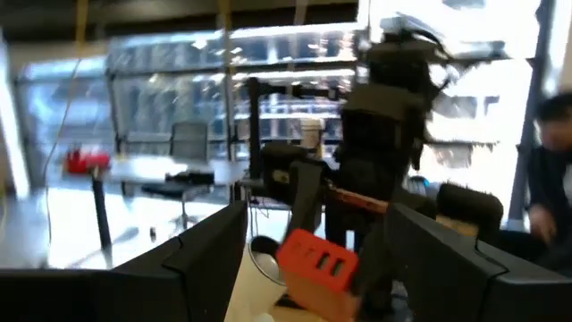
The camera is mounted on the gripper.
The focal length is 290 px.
**How far laterally do the gripper fingers have to travel to be aligned with the red charger block near (x=316, y=263)? Use a full sentence.**
To line the gripper up with the red charger block near (x=316, y=263), it needs to move 0.3 in right.

**Vertically, in the tool's frame, how far is it from the tool tip's line to the red charger block near (x=316, y=263)? Use a full sentence.**
Aligning the fingers with the red charger block near (x=316, y=263), as seen in the wrist camera, takes a vertical move of 2.4 in down.

**How deep is the red charger block near (x=316, y=263) relative to the fingertips, in the gripper's pointing direction? Use a full sentence.**
Measured along the approach axis, the fingertips are short of the red charger block near (x=316, y=263) by 1.9 in.

